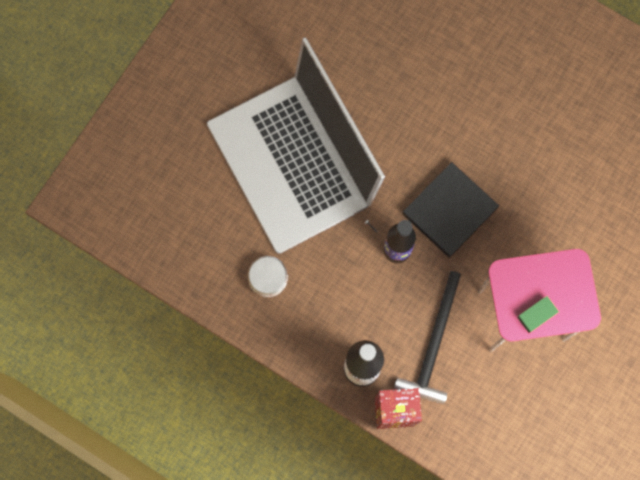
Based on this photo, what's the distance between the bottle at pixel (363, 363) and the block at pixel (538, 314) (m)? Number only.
0.35
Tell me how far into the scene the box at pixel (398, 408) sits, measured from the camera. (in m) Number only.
2.46
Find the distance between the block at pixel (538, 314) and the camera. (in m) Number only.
2.38
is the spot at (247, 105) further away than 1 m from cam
Yes
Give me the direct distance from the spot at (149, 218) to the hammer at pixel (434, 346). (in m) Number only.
0.68
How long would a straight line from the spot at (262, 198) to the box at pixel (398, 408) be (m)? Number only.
0.58
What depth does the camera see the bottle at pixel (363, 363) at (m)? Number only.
2.43
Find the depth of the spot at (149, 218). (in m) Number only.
2.73
